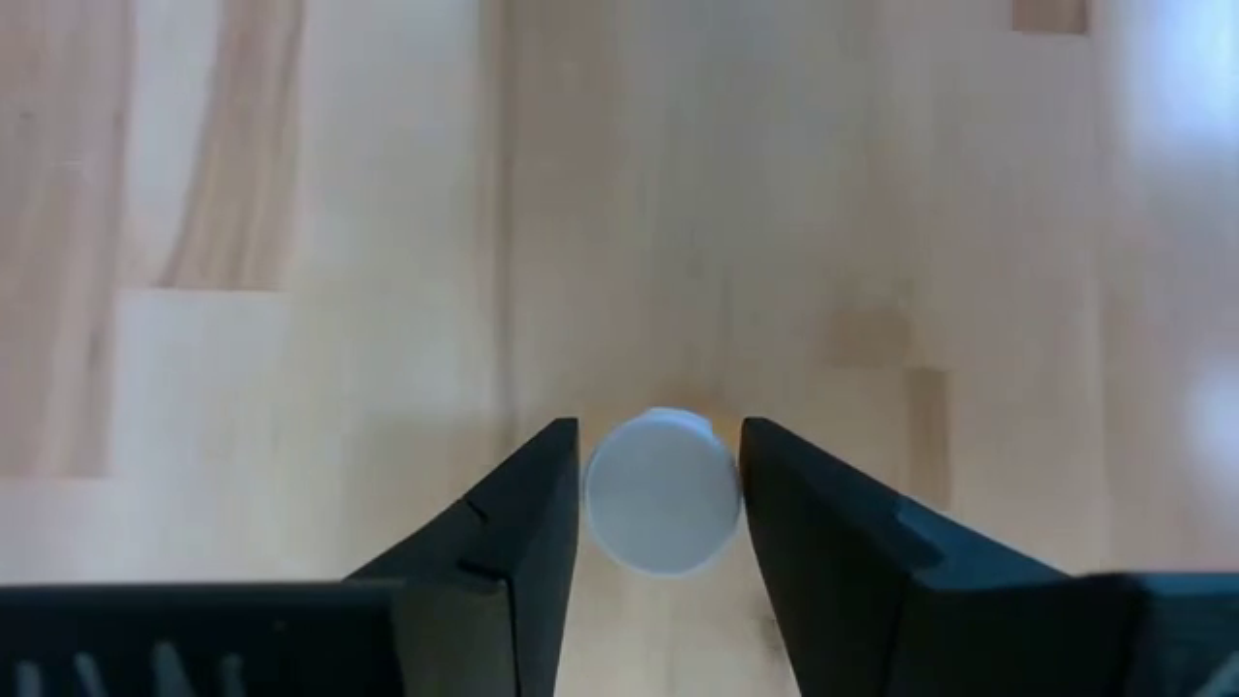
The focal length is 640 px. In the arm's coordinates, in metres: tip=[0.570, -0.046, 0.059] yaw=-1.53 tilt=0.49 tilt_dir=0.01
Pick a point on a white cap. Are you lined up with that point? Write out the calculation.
White cap: at (663, 492)
Spot straight below the gripper: (676, 455)
Offset right in the picture ≈ -0.003 m
Offset up in the picture ≈ -0.006 m
Picture right, in the arm's axes = (cos(yaw), sin(yaw)) = (cos(-1.53), sin(-1.53)) = (0.041, -0.999)
Picture up, in the arm's axes = (-sin(yaw), cos(yaw)) = (0.999, 0.041)
Move = offset right · picture right + offset up · picture up = -0.003 · (0.041, -0.999) + (-0.006) · (0.999, 0.041) = (-0.006, 0.003) m
New position = tip + move = (0.570, -0.046) + (-0.006, 0.003) = (0.564, -0.043) m
Length of the move = √((-0.006)² + 0.003²) = 0.007 m
Lined up (within 0.02 m)? 0.007 < 0.02, so yes
